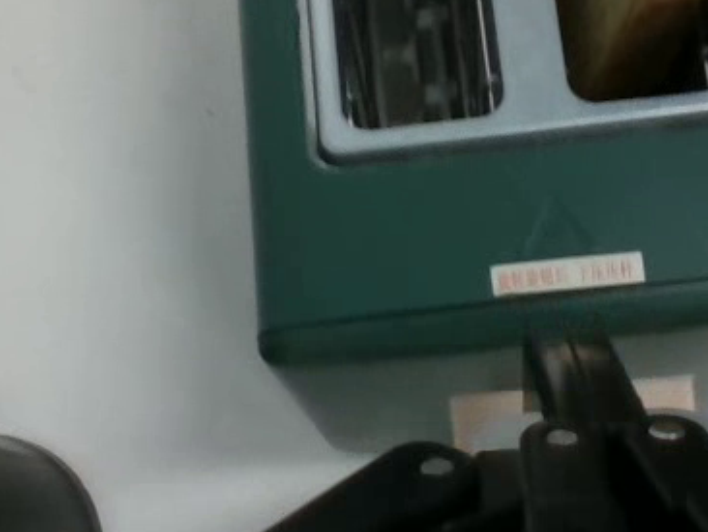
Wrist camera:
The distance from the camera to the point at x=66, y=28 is 44.6 cm.
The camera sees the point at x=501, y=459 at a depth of 15.6 cm.
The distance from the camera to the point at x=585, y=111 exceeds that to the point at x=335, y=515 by 10.5 cm.
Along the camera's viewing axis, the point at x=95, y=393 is 40.1 cm out.
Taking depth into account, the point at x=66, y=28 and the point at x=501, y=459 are 33.7 cm apart.
